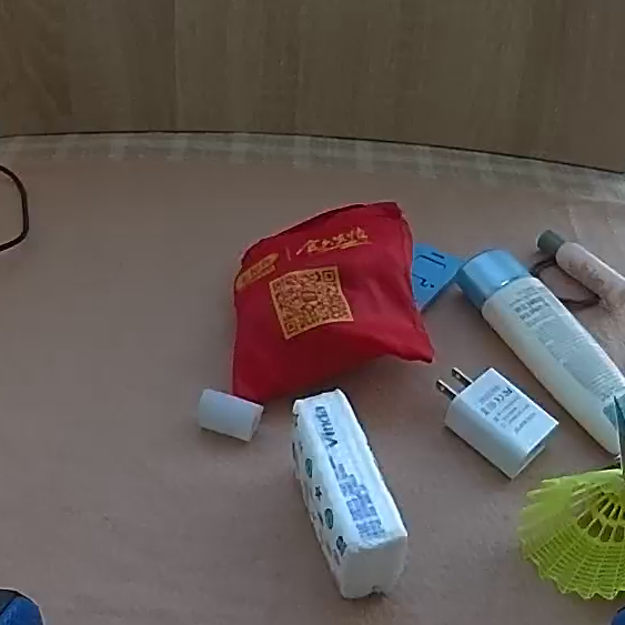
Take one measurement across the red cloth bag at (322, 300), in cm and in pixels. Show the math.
True size ~ 9.2 cm
Endpoints: (235, 317), (410, 284)
Size in pixels = sqrt((410 - 235)**2 + (317 - 284)**2) = 178 px
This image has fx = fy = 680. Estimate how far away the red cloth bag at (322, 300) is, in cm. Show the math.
Distance = focal length * true size / size in pixels = 680 * 9.2 / 178 = 35.1 cm
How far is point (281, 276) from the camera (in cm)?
34.5
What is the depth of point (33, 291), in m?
0.393
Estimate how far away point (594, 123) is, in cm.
49.4
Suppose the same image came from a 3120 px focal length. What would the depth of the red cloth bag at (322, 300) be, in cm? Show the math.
Distance = focal length * true size / size in pixels = 3120 * 9.2 / 178 = 161.3 cm
